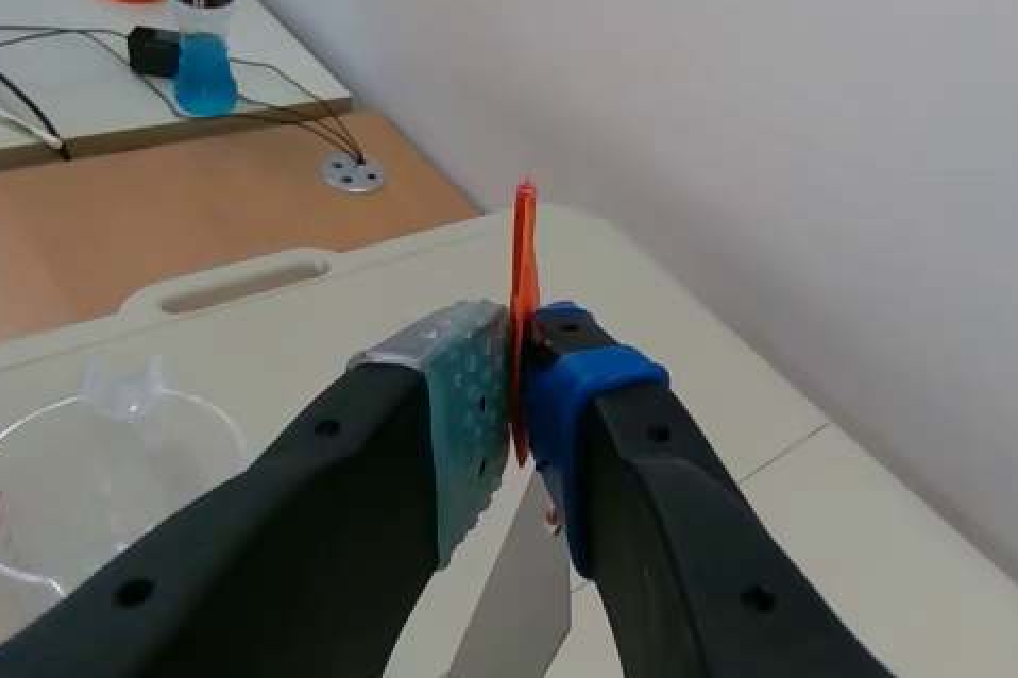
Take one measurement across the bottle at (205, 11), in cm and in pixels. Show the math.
Physical size ≈ 5.6 cm
Edge pixels: (178, 12), (231, 11)
Size in pixels = √((231 − 178)² + (12 − 11)²) = 53 px
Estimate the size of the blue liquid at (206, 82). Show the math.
Physical size ≈ 9.1 cm
Edge pixels: (206, 35), (206, 115)
Size in pixels = 115 − 35 = 80 px
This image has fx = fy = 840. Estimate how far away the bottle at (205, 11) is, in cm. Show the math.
Distance = focal length × physical size / size in pixels = 840 × 5.6 / 53 = 88.8 cm
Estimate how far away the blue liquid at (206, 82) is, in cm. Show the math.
Distance = focal length × physical size / size in pixels = 840 × 9.1 / 80 = 95.5 cm
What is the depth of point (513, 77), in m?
0.877
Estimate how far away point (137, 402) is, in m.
0.334
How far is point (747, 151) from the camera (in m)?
0.694
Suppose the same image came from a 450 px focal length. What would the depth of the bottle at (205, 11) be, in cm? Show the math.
Distance = focal length × physical size / size in pixels = 450 × 5.6 / 53 = 47.5 cm
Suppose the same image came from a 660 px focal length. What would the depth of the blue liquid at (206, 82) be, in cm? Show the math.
Distance = focal length × physical size / size in pixels = 660 × 9.1 / 80 = 75.1 cm
